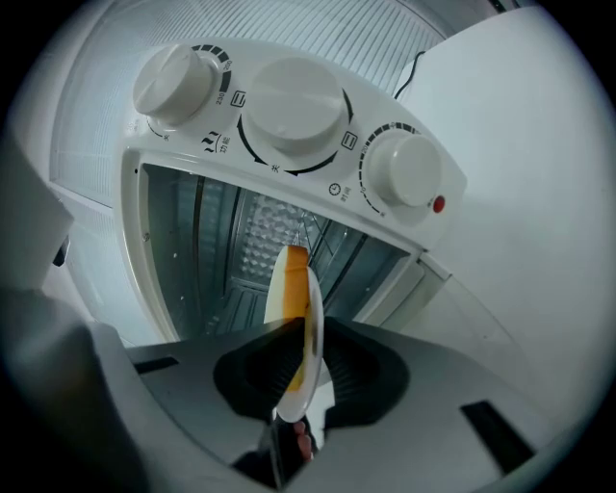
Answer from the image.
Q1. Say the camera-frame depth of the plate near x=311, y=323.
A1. Relative to the camera, the plate near x=311, y=323 sits at a depth of 9.8 centimetres.

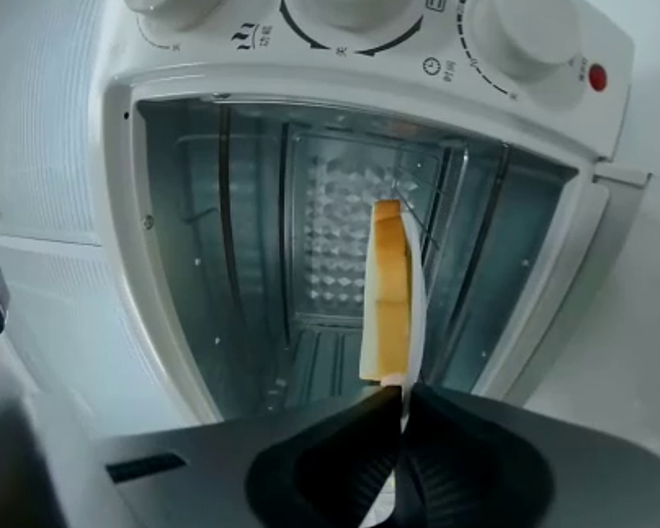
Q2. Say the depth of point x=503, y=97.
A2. Relative to the camera, point x=503, y=97 sits at a depth of 6.2 centimetres.

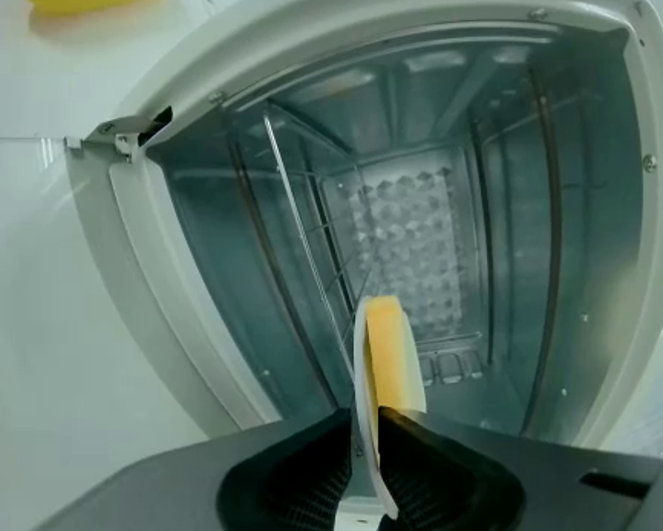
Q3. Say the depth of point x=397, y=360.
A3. Relative to the camera, point x=397, y=360 sits at a depth of 9.8 centimetres.

